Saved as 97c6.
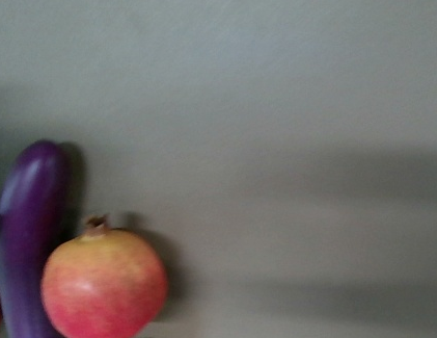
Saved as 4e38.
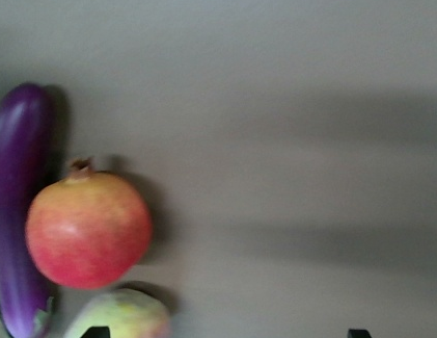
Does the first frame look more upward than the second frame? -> yes
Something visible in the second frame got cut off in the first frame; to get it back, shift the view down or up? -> down
